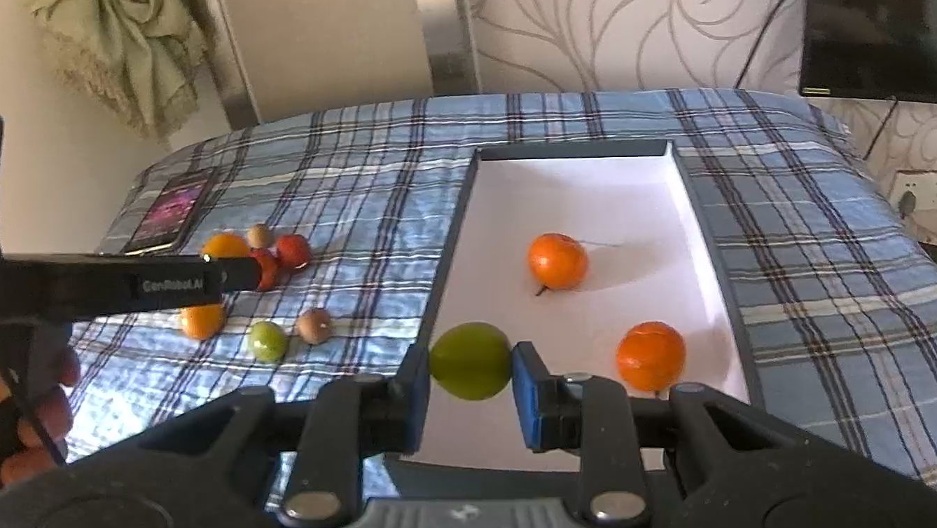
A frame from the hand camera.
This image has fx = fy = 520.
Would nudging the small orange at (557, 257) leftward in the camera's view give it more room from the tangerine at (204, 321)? no
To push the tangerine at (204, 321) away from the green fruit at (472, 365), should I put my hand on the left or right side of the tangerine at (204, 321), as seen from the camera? right
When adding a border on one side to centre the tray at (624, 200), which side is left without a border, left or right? left
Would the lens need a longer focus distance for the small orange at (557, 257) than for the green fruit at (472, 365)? yes
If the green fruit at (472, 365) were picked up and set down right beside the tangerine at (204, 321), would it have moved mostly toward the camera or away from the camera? away from the camera
